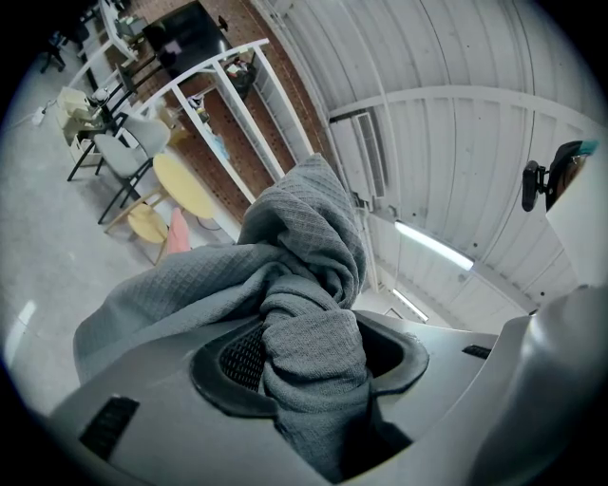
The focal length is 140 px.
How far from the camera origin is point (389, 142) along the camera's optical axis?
1.669 meters

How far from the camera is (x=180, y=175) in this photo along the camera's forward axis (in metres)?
0.840

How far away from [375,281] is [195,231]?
17.331 ft

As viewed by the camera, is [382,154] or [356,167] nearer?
[382,154]

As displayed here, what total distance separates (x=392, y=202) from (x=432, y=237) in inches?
43.16

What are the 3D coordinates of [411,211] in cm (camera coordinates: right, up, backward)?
(183.1, 53.3, -212.5)

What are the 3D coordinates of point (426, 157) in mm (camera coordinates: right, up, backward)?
(1514, 1073, -1334)

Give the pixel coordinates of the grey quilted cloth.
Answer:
[306, 249]

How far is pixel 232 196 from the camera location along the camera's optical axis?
6.616 feet

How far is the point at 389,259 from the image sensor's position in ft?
12.533

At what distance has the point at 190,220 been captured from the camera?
1657mm

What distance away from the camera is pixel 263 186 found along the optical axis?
2.166 metres

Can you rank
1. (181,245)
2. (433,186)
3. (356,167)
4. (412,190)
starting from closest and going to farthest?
(181,245) < (433,186) < (412,190) < (356,167)

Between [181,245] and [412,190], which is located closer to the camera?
[181,245]

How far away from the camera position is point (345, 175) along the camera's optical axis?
8.383 ft

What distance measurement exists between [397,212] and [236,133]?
264.6 cm

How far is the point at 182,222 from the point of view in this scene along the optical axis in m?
0.372

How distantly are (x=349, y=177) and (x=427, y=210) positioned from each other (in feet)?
4.823
